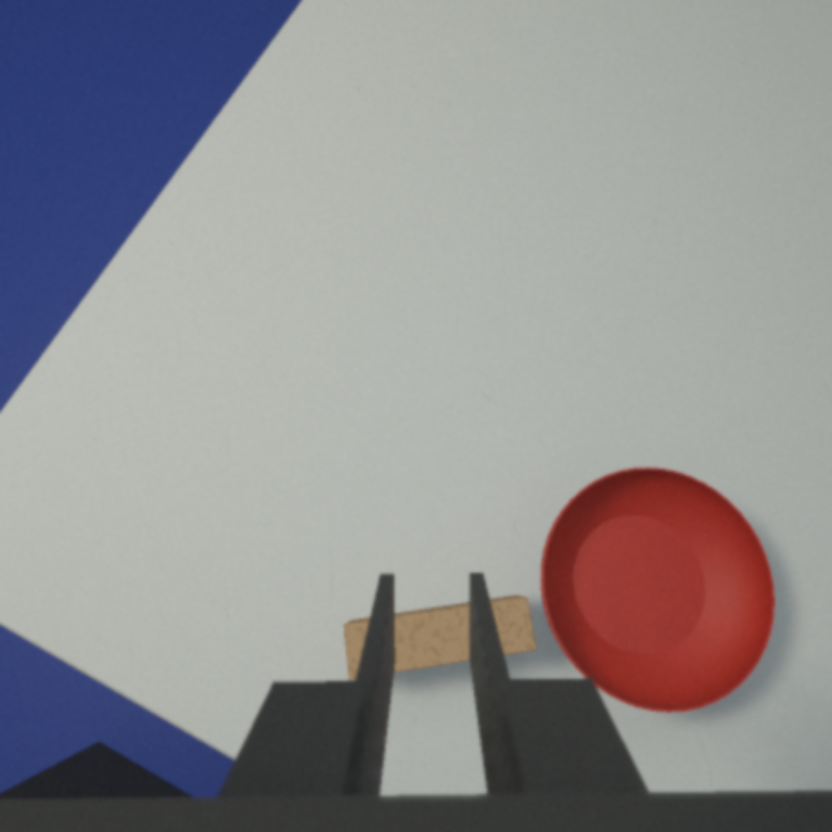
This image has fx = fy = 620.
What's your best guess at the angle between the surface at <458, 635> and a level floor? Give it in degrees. 0
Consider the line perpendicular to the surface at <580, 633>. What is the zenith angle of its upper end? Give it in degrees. 34
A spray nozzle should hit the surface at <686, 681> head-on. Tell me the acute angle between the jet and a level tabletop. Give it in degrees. 44
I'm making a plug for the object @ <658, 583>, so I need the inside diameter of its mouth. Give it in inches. 6
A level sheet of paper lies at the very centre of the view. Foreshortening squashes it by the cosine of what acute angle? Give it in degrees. 14
